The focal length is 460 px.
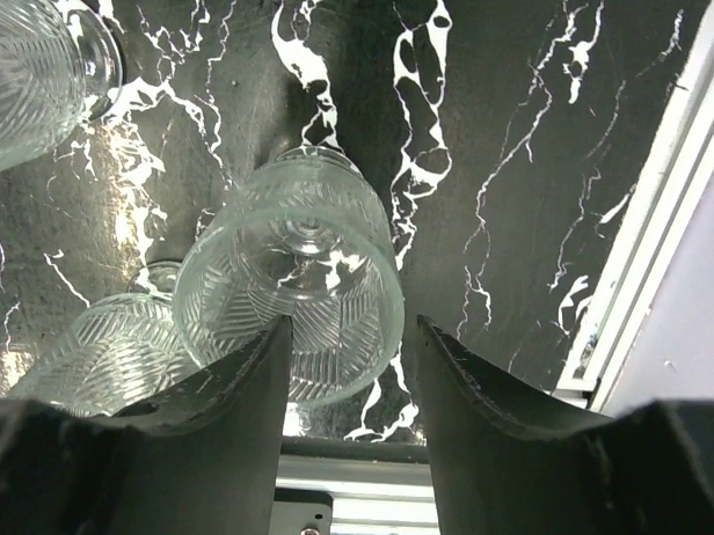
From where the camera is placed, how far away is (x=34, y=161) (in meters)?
0.222

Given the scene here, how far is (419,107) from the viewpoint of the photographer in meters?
0.216

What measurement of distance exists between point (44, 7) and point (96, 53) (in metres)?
0.048

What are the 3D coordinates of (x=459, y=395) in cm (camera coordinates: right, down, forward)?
(1.9, 2.4, 8.4)

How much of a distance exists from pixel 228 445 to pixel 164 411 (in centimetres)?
1.2

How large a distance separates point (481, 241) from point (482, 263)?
1.3 cm

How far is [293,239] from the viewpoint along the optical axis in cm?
23.1

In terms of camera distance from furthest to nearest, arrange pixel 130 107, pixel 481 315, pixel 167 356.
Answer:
1. pixel 481 315
2. pixel 130 107
3. pixel 167 356

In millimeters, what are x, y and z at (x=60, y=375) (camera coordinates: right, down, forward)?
(-104, 38, 158)

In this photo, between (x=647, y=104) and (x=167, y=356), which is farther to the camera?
(x=647, y=104)

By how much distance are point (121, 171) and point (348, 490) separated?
264 mm

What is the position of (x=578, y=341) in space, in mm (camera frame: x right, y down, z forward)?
(138, 46, 279)

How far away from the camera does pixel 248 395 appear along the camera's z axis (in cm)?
9.0

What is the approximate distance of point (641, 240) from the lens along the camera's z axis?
0.254 m

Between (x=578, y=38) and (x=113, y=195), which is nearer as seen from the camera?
(x=578, y=38)

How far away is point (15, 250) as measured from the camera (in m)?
0.243

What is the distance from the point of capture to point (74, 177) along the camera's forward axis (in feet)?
0.742

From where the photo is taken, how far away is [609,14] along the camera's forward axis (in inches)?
7.87

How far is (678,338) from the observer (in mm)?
291

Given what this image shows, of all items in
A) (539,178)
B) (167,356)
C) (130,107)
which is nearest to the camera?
(167,356)

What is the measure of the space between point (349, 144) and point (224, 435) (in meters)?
0.174

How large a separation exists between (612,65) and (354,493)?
1.040 ft

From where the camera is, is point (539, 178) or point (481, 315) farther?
point (481, 315)
